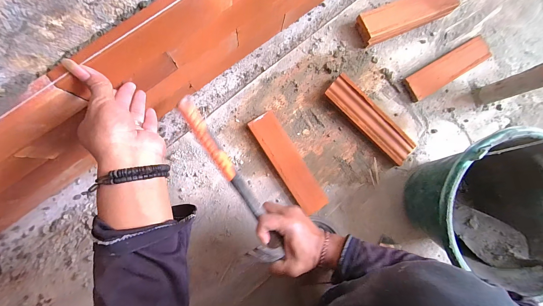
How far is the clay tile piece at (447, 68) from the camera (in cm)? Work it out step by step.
Edge pixels: (408, 91), (487, 44)
True size: about 20.8 cm
Size in pixels = sqrt((487 - 408)^2 + (91 - 44)^2) = 92 px
Focal length: about 230 px
Distance from the camera = focal length * true size / size in pixels = 230 * 20.8 / 92 = 52.0 cm
